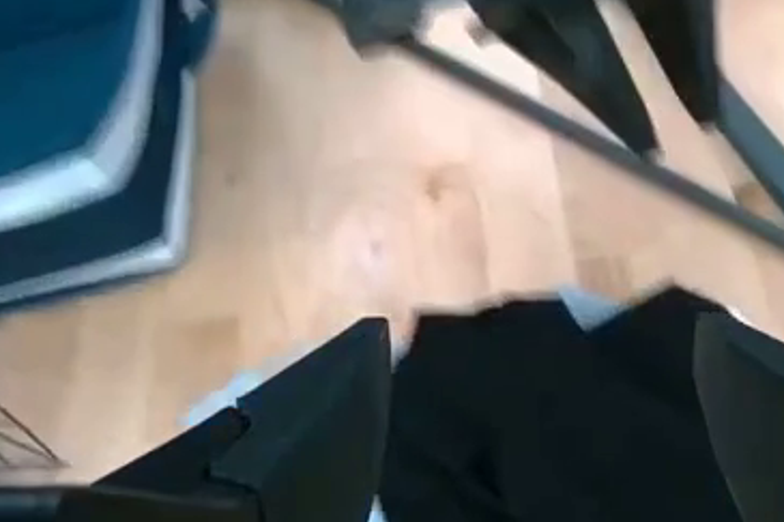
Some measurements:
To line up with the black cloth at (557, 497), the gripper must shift right.
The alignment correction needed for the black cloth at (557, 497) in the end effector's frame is 0.9 inches right and 5.9 inches down.
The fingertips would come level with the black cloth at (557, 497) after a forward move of 5.2 inches.
